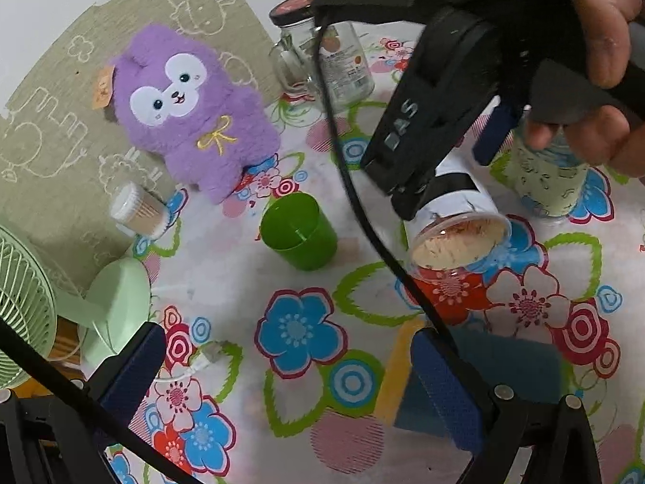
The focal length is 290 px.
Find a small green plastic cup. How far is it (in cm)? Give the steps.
Location: (295, 227)
Endpoints: (272, 203), (329, 260)
Size in the image = √((329 − 272)² + (260 − 203)²) = 81 px
Physical size ≈ 6.8 cm
Depth = focal length × physical size / size in the image = 290 × 6.8 / 81 = 24.3 cm
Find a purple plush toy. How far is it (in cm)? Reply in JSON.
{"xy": [178, 106], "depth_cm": 27.0}
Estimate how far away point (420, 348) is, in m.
0.100
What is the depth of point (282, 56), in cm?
28.7
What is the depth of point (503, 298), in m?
0.168
